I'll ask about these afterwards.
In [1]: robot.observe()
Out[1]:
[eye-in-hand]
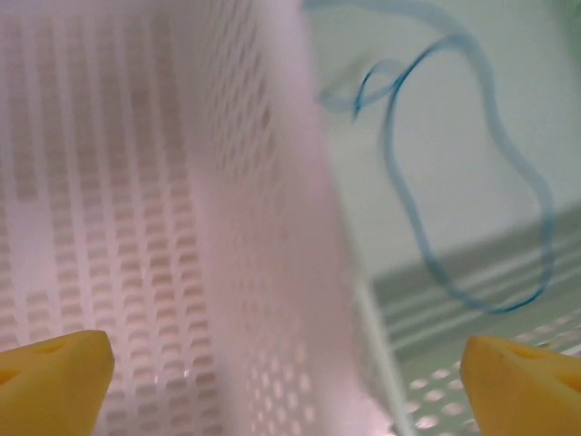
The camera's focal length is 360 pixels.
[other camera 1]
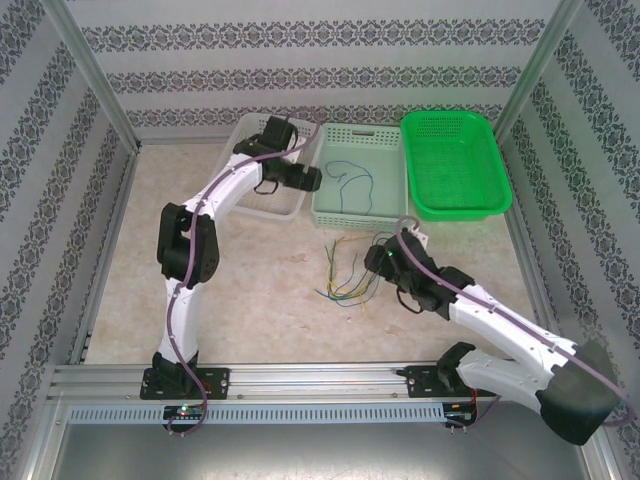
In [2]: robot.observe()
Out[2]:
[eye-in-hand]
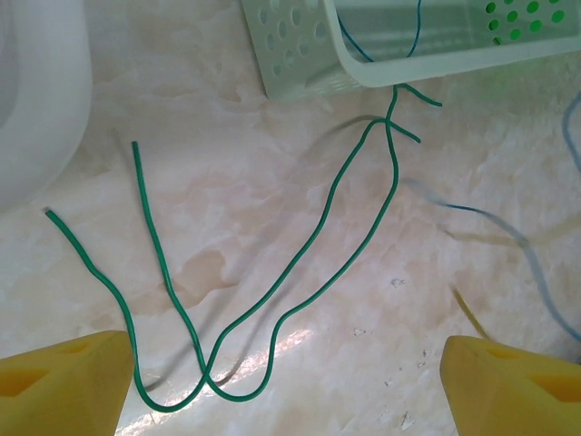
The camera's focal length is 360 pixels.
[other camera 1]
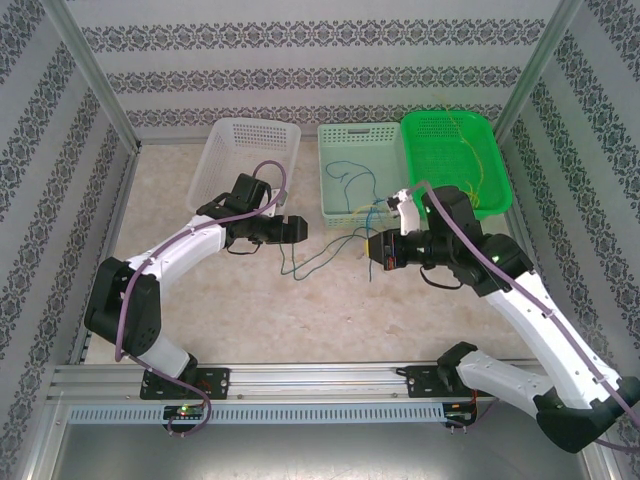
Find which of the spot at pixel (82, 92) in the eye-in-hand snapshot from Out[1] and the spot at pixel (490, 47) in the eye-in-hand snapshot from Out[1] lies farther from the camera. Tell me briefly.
The spot at pixel (490, 47) in the eye-in-hand snapshot from Out[1] is more distant.
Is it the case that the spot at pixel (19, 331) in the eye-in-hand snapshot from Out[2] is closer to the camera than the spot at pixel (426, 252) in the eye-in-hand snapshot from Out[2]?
yes
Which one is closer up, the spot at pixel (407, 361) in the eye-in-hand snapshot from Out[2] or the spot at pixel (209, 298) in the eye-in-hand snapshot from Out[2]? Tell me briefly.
The spot at pixel (209, 298) in the eye-in-hand snapshot from Out[2] is nearer.
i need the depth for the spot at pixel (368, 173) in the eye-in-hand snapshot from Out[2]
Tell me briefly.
Roughly 268 millimetres from the viewpoint.
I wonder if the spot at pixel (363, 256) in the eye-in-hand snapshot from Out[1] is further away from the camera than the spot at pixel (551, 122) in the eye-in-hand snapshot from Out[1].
no
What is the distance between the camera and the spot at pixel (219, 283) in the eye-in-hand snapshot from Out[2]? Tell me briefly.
Roughly 209 millimetres from the viewpoint.
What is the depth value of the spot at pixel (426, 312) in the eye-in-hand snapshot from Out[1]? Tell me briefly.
Roughly 224 millimetres.
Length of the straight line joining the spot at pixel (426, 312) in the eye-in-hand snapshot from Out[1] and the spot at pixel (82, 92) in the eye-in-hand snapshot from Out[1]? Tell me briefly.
Roughly 244 millimetres in a straight line.
